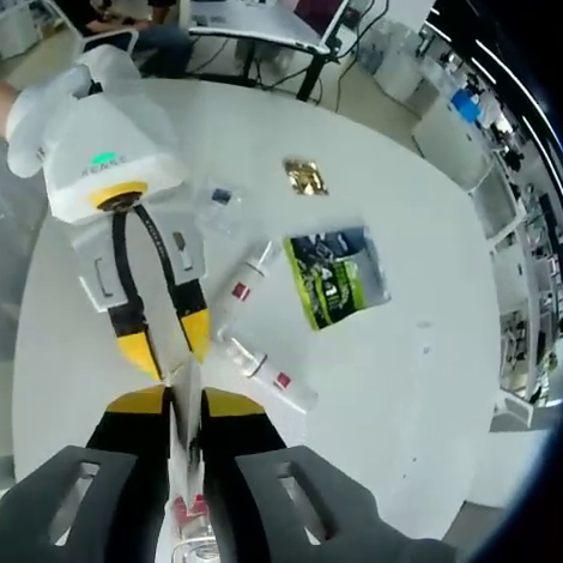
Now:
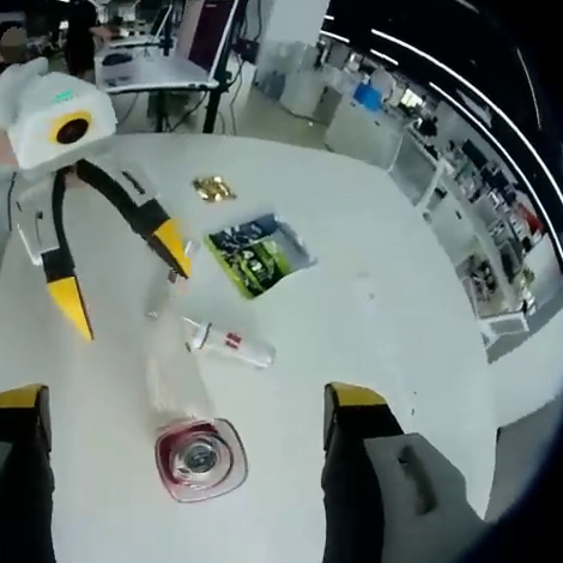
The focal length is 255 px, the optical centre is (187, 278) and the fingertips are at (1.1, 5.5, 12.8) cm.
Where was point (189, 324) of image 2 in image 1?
[244, 354]
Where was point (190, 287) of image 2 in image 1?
[256, 303]
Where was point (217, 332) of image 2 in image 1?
[269, 370]
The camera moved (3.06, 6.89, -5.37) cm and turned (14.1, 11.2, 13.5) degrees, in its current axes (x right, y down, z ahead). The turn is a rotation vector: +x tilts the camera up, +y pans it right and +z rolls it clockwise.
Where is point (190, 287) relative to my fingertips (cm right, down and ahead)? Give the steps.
Match in image 1: (256, 303)
Lens distortion: small
Corrected for the turn = (256, 303) rotated by (-14.1, -11.2, -13.5) degrees = (218, 355)
Disparity in y = 355 - 287 = 68 px
Pixels from centre = 355 - 278 = 77 px
Depth = (focal length * move down - pixels from centre * move ahead) / disparity = (255 * 6.89 - 77 * (-5.37)) / 68 = (1756.95 - (-413.49)) / 68 = 2170.44 / 68 = 31.9 cm
Right of the camera = (x - centre x) * depth / focal length = (190 - 187) * 31.9 / 255 = 0.4 cm
Down from the camera = (y - centre y) * depth / focal length = (287 - 278) * 31.9 / 255 = 1.1 cm
Offset = (right, down, depth) - fingertips = (0.4, 1.1, 31.9) - (1.1, 5.5, 12.8) = (-0.7, -4.4, 19.1) cm
Between the fingers? no
